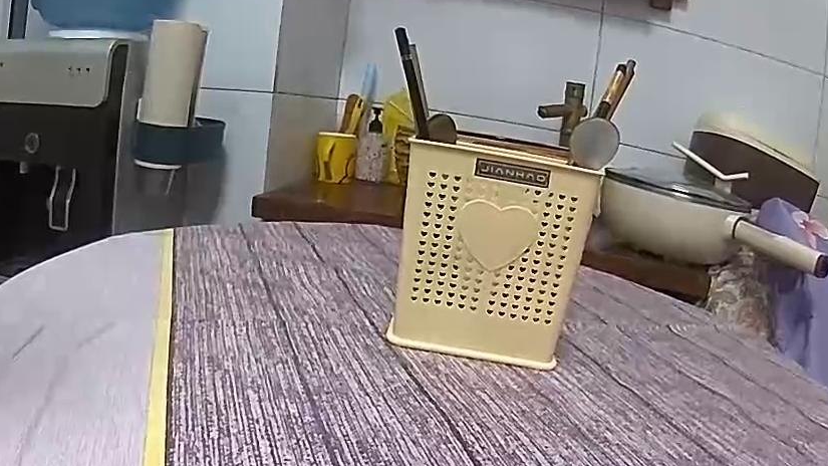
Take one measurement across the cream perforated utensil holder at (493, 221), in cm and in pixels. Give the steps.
Real span ≈ 13.1 cm
Edges: (402, 238), (578, 266)
Span in pixels = √((578 − 402)² + (266 − 238)²) = 178 px
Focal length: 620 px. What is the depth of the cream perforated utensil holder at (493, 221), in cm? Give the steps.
Depth = focal length × real span ÷ span in pixels = 620 × 13.1 ÷ 178 = 45.6 cm
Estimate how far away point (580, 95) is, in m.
1.204
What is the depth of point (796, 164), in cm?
99.1
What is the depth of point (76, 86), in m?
0.825
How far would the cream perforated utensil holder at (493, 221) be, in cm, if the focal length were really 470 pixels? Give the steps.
Depth = focal length × real span ÷ span in pixels = 470 × 13.1 ÷ 178 = 34.6 cm
